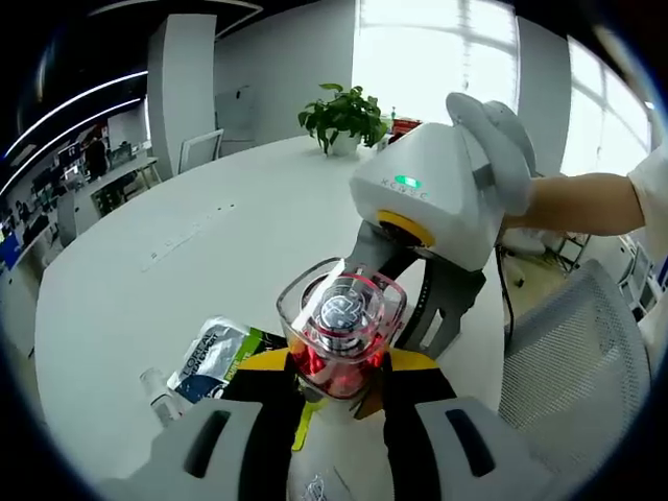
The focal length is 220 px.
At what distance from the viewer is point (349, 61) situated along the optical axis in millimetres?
1745

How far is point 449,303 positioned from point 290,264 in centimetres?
25.8

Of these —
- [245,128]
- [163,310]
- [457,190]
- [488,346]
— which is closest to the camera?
[457,190]

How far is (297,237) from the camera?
392mm

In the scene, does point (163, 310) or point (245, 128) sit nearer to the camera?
point (163, 310)

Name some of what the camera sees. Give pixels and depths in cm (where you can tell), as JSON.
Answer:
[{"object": "potted plant", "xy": [350, 113], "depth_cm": 75.2}, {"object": "round white table", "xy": [157, 251], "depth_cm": 34.0}, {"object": "small white tube", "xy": [159, 388]}, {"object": "grey mesh chair", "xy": [574, 365]}]

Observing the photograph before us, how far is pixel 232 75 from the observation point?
2197 mm

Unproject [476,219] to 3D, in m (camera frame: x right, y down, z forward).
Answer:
(0.048, -0.011, 0.066)

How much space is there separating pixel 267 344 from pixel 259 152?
1.032 meters

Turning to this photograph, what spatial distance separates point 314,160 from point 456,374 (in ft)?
2.804

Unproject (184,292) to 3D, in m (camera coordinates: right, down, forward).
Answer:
(-0.233, 0.065, 0.268)

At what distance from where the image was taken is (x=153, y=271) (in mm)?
293

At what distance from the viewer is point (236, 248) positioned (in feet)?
1.170

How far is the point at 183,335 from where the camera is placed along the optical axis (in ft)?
0.696

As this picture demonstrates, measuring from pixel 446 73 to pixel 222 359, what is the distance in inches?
100.30

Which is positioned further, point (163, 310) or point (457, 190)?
point (163, 310)

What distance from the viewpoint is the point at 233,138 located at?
279.8 centimetres

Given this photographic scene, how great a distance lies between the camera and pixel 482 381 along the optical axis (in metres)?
0.179
